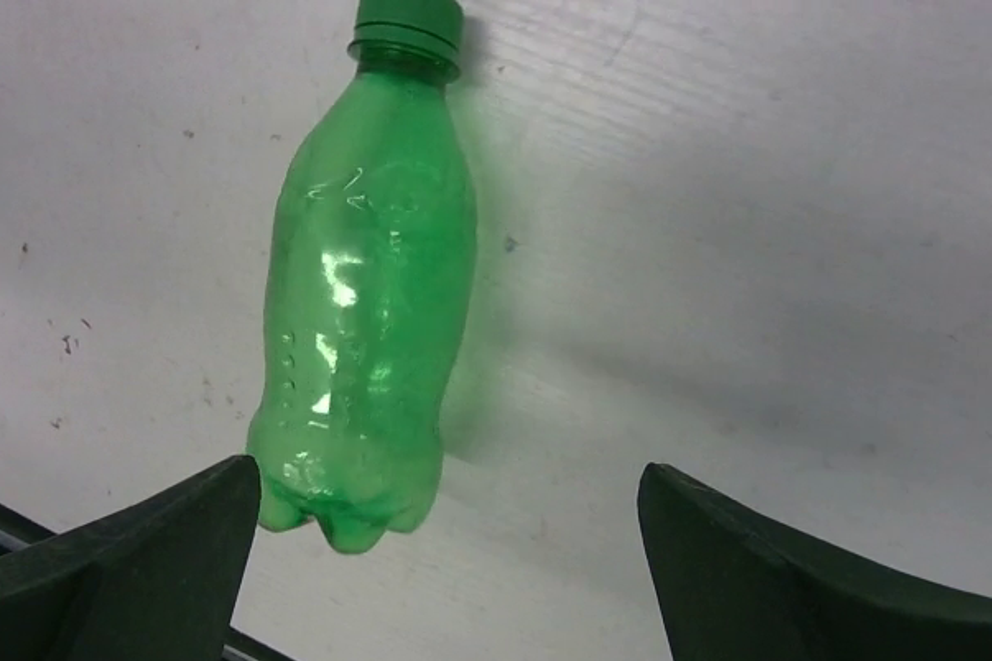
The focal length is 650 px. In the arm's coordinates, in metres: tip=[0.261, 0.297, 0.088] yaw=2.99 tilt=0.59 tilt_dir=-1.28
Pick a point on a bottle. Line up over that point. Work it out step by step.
Bottle: at (375, 209)
Going straight down, the gripper lands at: (520, 368)
Error right in the image ≈ -0.029 m
Error up in the image ≈ 0.056 m
Image right, in the arm's axes = (cos(yaw), sin(yaw)) = (cos(2.99), sin(2.99)) = (-0.989, 0.151)
Image up, in the arm's axes = (-sin(yaw), cos(yaw)) = (-0.151, -0.989)
Move = error right · image right + error up · image up = -0.029 · (-0.989, 0.151) + 0.056 · (-0.151, -0.989) = (0.020, -0.060) m
New position = tip + move = (0.261, 0.297) + (0.020, -0.060) = (0.281, 0.237) m
Length of the move = √(0.020² + (-0.060)²) = 0.063 m
Lined up before moving (within 0.02 m)? 0.063 ≥ 0.02, so no
